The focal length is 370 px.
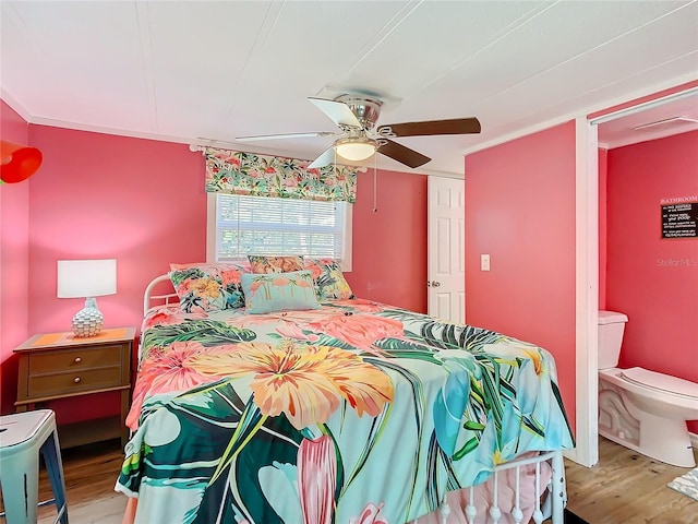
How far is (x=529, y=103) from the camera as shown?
232cm

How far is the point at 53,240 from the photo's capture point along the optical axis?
104 inches

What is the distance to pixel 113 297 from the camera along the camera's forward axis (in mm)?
2811

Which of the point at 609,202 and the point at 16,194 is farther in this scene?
the point at 609,202

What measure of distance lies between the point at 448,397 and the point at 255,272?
182 centimetres

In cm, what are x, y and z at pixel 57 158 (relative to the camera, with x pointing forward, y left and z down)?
(264, 206, -73)

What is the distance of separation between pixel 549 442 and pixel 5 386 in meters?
3.07

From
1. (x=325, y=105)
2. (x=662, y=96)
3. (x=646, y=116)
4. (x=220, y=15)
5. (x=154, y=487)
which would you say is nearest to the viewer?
(x=154, y=487)

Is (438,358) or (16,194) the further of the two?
(16,194)

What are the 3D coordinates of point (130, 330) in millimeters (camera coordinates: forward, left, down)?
(2654, 1555, 485)

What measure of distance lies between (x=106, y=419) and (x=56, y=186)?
5.57 feet

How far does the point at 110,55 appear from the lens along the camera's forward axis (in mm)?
1742

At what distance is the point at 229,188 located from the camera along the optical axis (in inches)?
124

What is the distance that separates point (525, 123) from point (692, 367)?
2057 mm

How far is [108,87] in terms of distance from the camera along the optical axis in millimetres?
2094

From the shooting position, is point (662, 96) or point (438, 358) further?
point (662, 96)

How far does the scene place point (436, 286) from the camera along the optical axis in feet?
13.0

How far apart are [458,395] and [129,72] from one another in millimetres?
2181

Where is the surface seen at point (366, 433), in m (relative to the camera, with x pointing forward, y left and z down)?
(1.19, -0.06, 0.55)

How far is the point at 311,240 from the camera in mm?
3572

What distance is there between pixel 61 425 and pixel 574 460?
3.43 metres

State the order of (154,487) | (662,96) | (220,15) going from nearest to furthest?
(154,487) → (220,15) → (662,96)

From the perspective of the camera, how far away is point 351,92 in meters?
2.11
